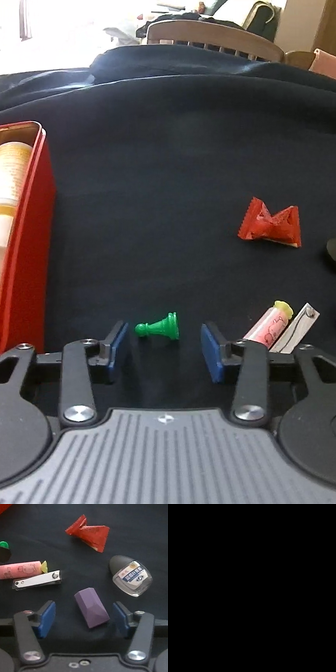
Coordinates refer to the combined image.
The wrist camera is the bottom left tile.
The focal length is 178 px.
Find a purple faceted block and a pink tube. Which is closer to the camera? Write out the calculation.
Purple faceted block: pixel (92, 610), depth: about 16.1 cm
Pink tube: pixel (21, 569), depth: about 19.3 cm
Compare the depths: 16.1 < 19.3
Closer: purple faceted block
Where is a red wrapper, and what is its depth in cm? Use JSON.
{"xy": [89, 533], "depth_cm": 22.3}
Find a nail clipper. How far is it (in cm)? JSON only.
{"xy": [38, 580], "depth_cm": 18.7}
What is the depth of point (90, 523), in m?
0.260
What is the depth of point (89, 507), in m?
0.286
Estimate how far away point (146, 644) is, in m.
0.064
